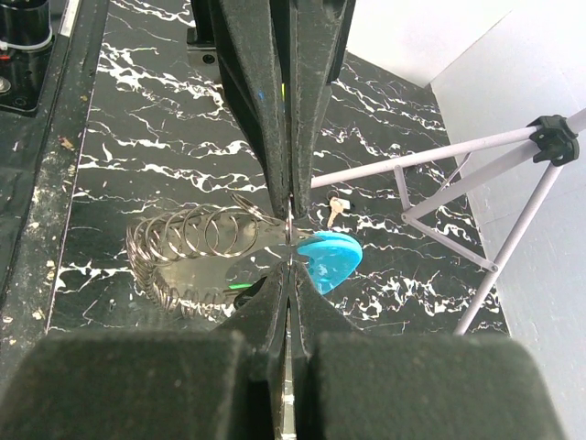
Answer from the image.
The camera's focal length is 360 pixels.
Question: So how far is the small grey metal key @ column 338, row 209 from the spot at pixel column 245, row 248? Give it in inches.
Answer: 16

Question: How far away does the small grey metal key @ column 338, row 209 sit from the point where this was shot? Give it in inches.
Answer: 21

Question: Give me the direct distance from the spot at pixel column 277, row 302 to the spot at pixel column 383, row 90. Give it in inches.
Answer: 30

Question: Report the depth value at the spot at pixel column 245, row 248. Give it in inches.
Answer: 6

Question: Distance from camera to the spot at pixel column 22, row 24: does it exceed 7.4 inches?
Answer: Yep

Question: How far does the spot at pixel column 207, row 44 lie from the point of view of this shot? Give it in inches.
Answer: 7

